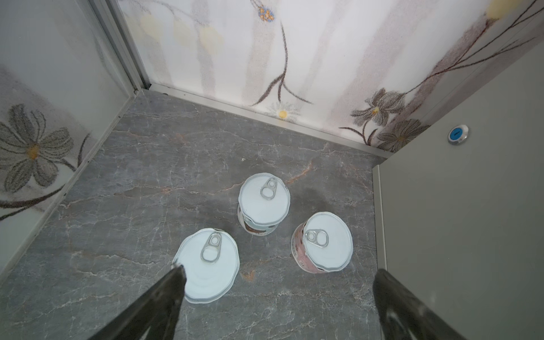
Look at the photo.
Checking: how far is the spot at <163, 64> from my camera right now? 38.0 cm
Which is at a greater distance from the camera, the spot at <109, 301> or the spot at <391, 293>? the spot at <109, 301>
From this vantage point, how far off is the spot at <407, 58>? 31.6 cm
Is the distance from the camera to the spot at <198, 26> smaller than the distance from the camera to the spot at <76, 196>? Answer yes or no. no
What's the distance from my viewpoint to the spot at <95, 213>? 27.0 cm
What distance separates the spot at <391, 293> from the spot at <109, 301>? 31.7 cm
